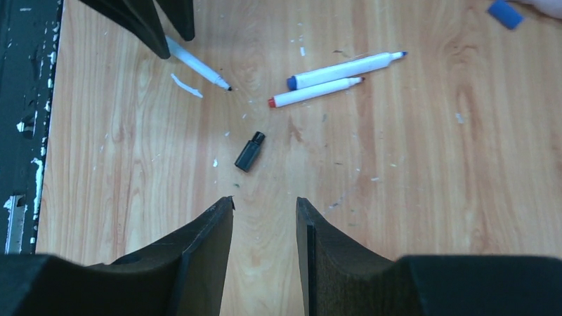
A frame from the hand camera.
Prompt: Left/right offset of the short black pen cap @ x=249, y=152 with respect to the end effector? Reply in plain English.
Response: Should be 0.015 m to the left.

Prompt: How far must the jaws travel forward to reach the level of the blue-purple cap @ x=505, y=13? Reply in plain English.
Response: I'd say 0.207 m.

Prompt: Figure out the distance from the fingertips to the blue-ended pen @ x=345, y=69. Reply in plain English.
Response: Close to 0.164 m.

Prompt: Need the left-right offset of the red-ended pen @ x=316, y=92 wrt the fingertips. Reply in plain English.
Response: 0.040 m to the right or so.

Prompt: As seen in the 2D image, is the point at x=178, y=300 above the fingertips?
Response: No.

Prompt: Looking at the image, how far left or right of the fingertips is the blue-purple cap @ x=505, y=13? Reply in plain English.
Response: Estimate: 0.219 m to the right.

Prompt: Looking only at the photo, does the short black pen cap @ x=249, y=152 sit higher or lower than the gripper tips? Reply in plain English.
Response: The short black pen cap @ x=249, y=152 is higher in the photo.

